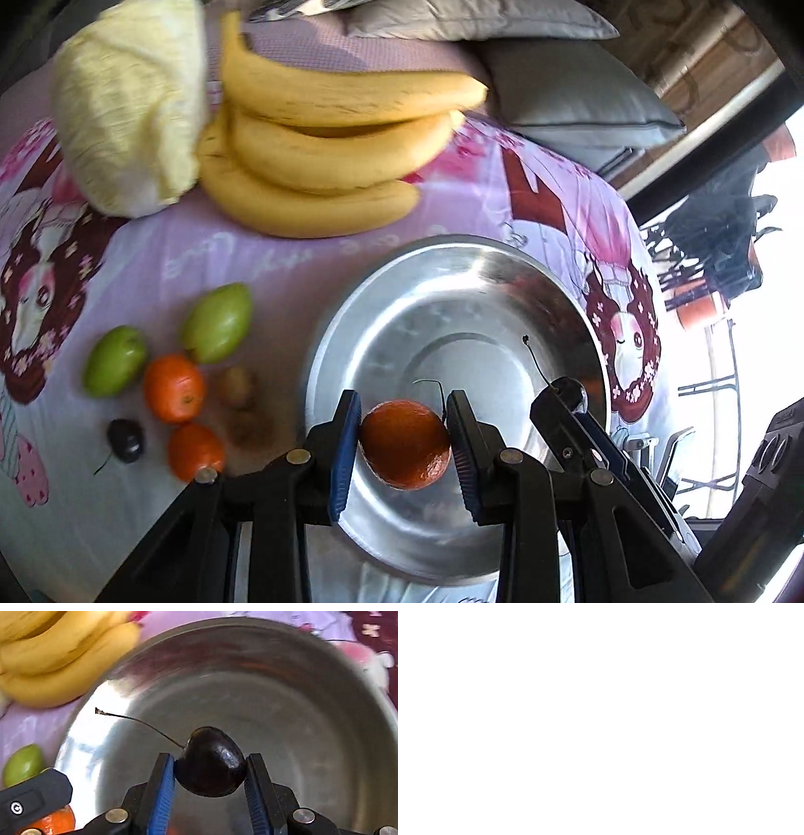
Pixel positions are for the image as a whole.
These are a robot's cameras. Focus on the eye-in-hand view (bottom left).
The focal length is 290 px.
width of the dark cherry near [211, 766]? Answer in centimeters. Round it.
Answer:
~3 centimeters
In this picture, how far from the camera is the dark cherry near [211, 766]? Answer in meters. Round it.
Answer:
~0.11 meters
